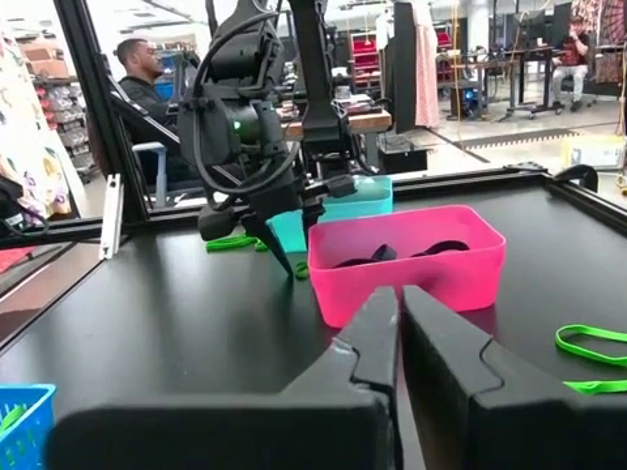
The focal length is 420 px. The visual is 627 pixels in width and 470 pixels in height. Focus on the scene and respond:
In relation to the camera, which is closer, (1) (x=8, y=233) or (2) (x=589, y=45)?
(1) (x=8, y=233)

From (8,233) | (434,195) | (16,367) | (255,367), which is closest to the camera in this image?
(255,367)

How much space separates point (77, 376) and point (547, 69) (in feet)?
14.19

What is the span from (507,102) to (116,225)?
4213 mm

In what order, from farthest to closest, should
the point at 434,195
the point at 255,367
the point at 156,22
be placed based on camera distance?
the point at 156,22 > the point at 434,195 > the point at 255,367

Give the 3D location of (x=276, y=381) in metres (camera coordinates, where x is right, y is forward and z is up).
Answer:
(-0.031, 0.367, -0.126)

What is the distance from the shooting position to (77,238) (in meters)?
0.87

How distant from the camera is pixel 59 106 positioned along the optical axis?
3476 mm

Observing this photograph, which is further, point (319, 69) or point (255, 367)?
point (319, 69)

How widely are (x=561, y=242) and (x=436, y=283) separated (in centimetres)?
24.3

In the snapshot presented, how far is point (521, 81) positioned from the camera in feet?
12.67

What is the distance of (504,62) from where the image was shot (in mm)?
3738

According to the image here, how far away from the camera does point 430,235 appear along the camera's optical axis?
521 mm

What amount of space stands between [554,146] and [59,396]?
3.31 m

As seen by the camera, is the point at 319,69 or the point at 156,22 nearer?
the point at 319,69

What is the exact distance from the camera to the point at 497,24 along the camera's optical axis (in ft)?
12.21

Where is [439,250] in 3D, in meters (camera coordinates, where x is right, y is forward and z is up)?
(0.153, 0.499, -0.018)

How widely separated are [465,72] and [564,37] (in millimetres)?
870

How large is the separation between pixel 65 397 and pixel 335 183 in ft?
1.10

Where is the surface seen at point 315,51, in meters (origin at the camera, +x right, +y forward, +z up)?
(0.005, 0.616, 0.267)

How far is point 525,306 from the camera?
0.40m

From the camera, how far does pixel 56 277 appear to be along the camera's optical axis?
669 mm

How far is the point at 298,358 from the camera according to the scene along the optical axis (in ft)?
1.29
